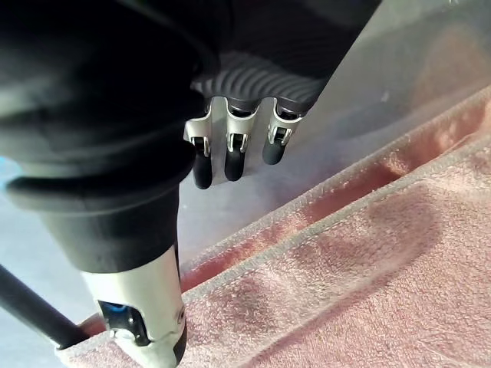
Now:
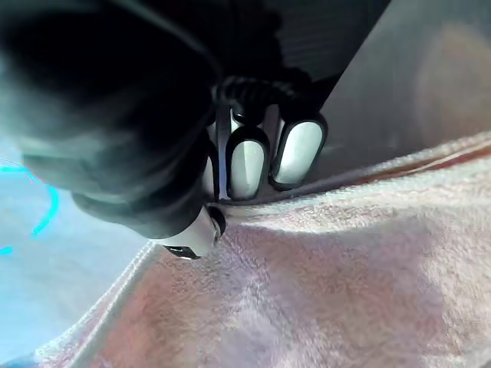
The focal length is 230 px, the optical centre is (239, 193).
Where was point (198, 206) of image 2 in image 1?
on the gripper
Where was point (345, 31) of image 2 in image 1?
on the gripper
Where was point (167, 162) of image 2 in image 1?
on the gripper
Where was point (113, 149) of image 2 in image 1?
on the gripper
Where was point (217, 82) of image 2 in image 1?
on the gripper
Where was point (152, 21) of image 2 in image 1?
on the gripper
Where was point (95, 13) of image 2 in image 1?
on the gripper
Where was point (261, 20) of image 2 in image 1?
on the gripper
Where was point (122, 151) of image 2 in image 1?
on the gripper
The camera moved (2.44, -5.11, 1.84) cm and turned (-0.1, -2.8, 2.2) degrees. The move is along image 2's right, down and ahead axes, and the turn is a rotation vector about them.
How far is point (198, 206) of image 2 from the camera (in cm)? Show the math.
Match in image 1: it moves with the camera, so can't triangulate
Estimated depth ≈ 8.3 cm
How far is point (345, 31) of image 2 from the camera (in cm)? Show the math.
Match in image 1: it moves with the camera, so can't triangulate
Estimated depth ≈ 5.9 cm
